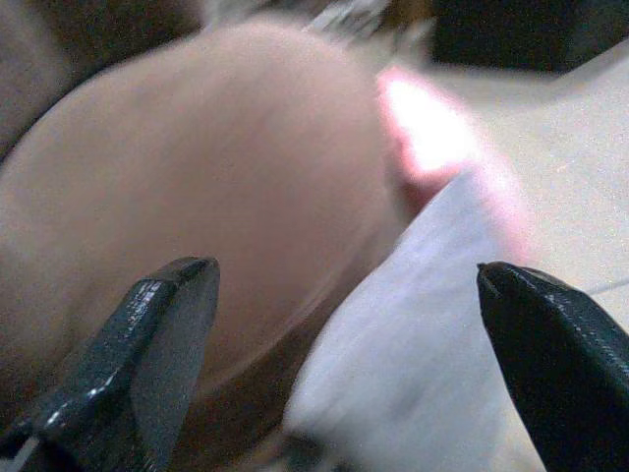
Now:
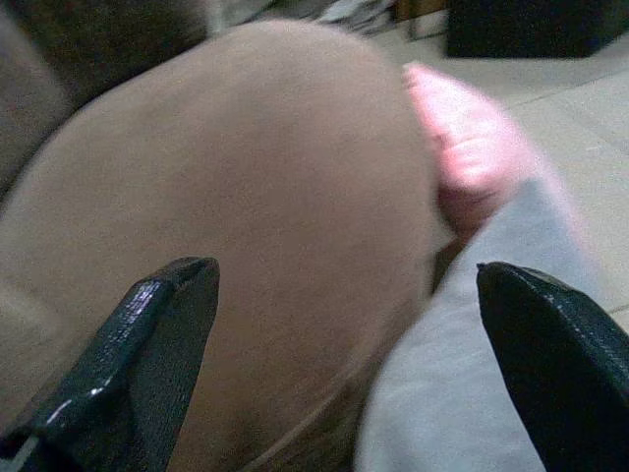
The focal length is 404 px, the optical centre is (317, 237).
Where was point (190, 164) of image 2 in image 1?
[174, 145]
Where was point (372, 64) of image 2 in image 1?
[346, 71]
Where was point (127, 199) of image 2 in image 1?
[116, 170]
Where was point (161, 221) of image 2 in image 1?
[145, 191]
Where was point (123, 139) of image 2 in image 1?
[115, 117]
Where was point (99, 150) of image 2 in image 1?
[92, 126]
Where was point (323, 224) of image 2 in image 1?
[283, 204]
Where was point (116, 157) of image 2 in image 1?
[108, 134]
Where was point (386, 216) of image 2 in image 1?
[338, 202]
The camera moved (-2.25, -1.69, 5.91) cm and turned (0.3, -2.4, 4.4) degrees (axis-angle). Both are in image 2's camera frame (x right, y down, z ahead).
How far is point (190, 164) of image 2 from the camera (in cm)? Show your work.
In image 1: (174, 145)
Lens distortion: small
Corrected for the turn = (174, 145) rotated by (-0.3, 2.4, -4.4) degrees = (186, 159)
Shift in y = 159 - 164 = -5 px, too small to triangulate
Estimated depth ≈ 37.7 cm
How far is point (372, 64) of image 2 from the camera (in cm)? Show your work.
In image 1: (346, 71)
Lens distortion: small
Corrected for the turn = (346, 71) rotated by (-0.3, 2.4, -4.4) degrees = (350, 71)
Shift in x = 350 - 372 = -22 px
Pixels from centre = 350 - 317 = 33 px
Depth = (focal length * move right - pixels from centre * move ahead) / shift = (404 * (-2.25) - 33 * 5.91) / (-22) = (-909 - 195.03) / (-22) = -1104.03 / (-22) = 50.2 cm
